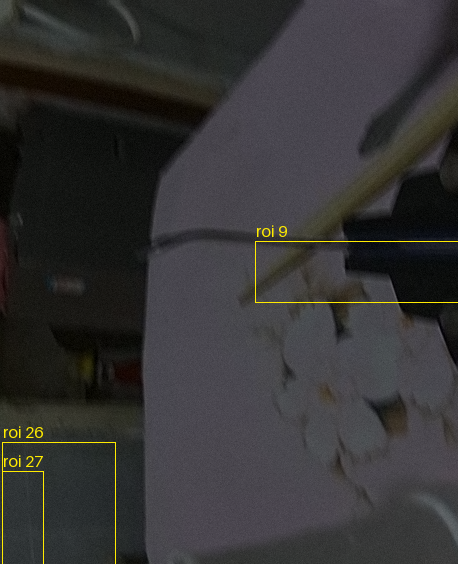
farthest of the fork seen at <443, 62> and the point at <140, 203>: The point at <140, 203>.
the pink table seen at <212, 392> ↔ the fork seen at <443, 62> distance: 29.9 cm.
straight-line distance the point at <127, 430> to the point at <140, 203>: 70.8 cm.
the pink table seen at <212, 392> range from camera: 38.6 cm.
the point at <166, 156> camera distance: 136.1 cm.
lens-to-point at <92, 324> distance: 153.1 cm.
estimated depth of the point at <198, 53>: 99.8 cm.
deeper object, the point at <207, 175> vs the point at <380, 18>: The point at <207, 175>.
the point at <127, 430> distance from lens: 73.4 cm.
